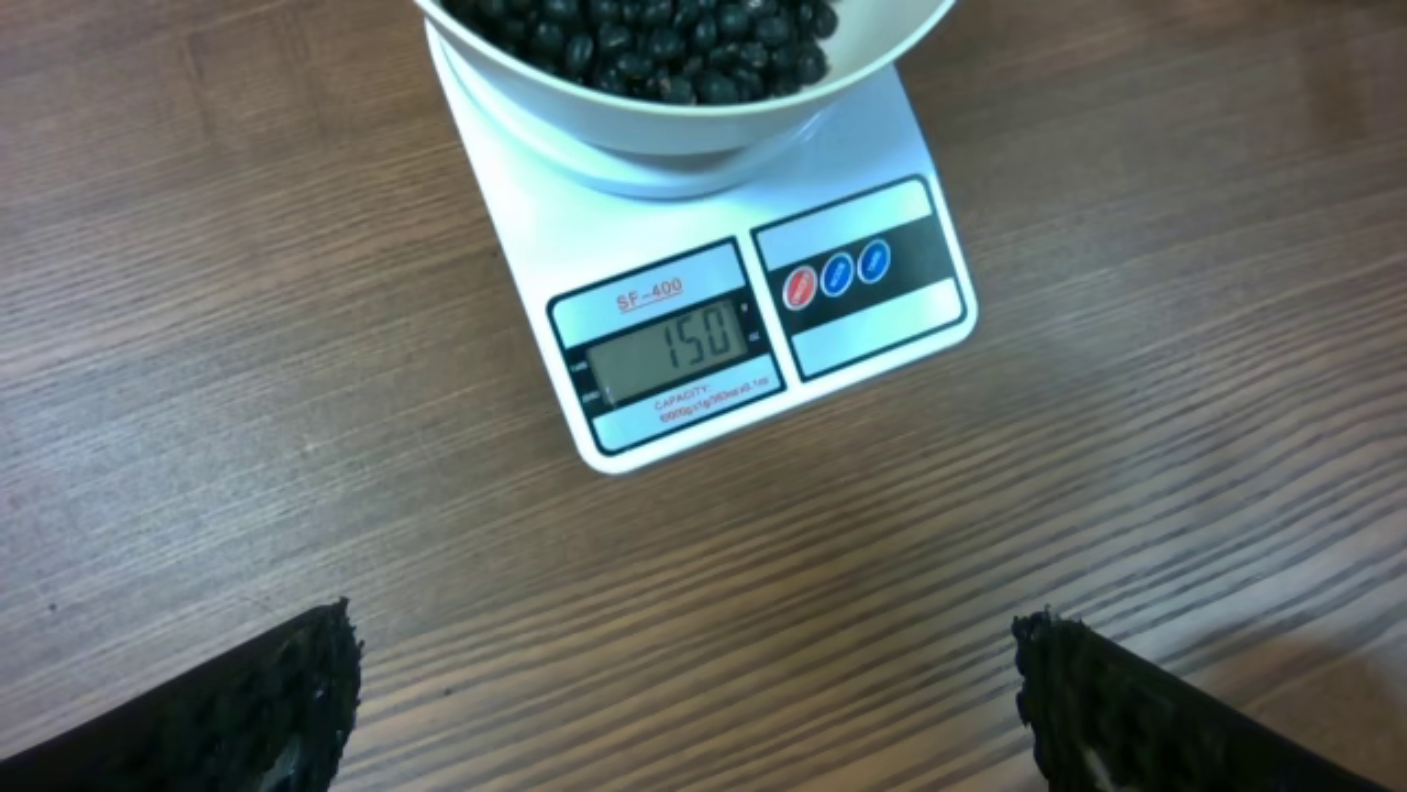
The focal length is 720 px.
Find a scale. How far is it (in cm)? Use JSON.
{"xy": [719, 304], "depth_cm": 24.1}
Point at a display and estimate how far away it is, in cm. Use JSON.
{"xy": [691, 342], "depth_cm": 24.0}
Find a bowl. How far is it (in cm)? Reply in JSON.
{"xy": [627, 124], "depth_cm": 16.9}
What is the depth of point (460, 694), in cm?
24.1
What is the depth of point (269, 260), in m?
0.241
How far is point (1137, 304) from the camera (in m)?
0.287
